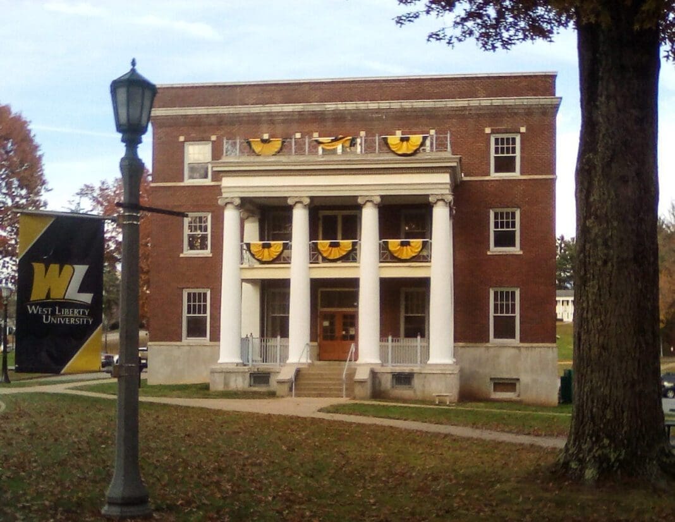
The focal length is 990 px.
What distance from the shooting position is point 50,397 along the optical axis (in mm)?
26578

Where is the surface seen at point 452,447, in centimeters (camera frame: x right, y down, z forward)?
(208, 337, 1798)

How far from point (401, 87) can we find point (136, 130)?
27441 millimetres

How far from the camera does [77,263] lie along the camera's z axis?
9.81m

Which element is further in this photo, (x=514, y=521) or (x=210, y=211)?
(x=210, y=211)

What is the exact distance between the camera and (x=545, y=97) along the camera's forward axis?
35.9 m

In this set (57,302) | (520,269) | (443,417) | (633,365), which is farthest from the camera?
(520,269)

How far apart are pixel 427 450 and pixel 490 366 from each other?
63.0 feet

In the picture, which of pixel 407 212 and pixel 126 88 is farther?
pixel 407 212

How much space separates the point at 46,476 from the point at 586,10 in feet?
28.6

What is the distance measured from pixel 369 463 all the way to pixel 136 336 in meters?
6.20

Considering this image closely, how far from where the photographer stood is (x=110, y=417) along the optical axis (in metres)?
20.8

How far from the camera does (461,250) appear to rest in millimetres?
36375

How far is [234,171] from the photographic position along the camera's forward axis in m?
33.7

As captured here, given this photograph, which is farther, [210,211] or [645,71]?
[210,211]

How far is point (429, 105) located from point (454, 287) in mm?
6736

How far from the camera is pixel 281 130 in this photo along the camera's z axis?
3744 centimetres

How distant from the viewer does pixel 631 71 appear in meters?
12.0

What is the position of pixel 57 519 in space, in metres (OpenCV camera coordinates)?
(-2.83, 2.61, 10.02)

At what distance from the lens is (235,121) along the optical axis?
37.8 m

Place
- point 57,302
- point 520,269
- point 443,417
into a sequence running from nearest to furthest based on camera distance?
point 57,302 < point 443,417 < point 520,269

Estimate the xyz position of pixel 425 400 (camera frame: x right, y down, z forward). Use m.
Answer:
(2.87, 4.54, 32.19)

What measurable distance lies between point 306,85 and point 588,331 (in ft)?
88.4
